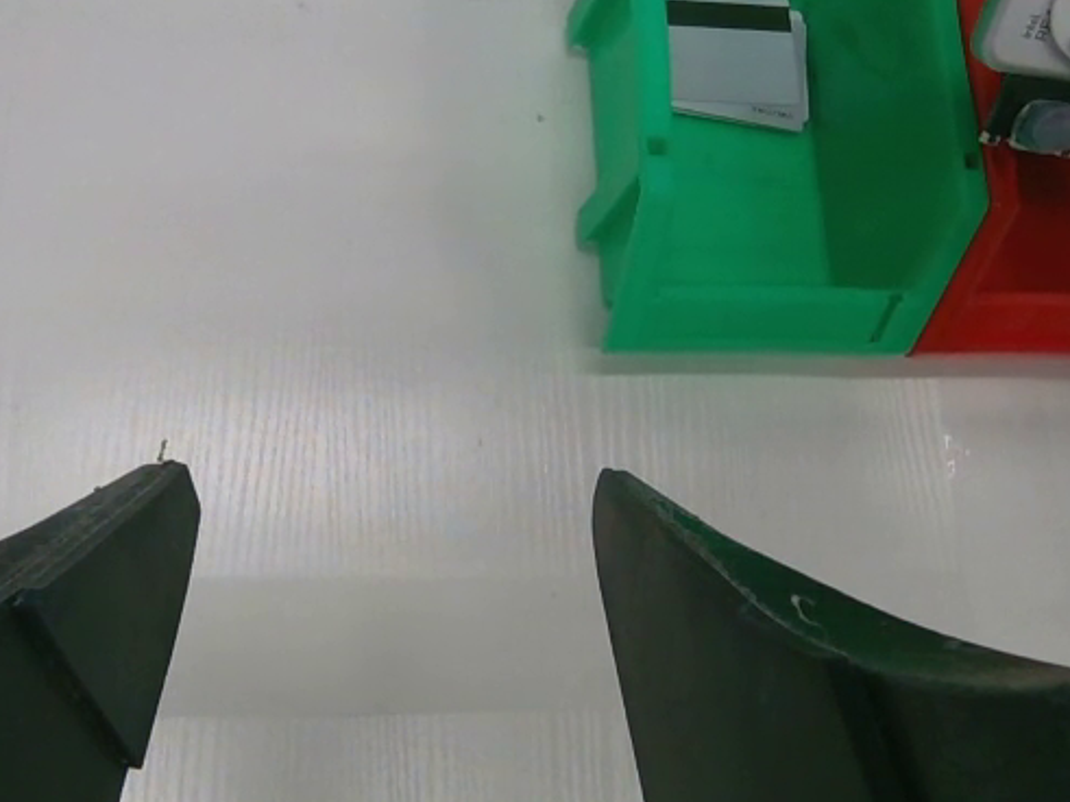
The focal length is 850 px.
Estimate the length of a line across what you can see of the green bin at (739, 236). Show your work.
Actual span: about 13.0 cm
Edges: (593, 103), (970, 103)
Apparent span = 970 - 593 = 377 px
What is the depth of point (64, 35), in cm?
34.4
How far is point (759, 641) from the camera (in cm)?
7.4
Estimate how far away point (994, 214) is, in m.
0.280
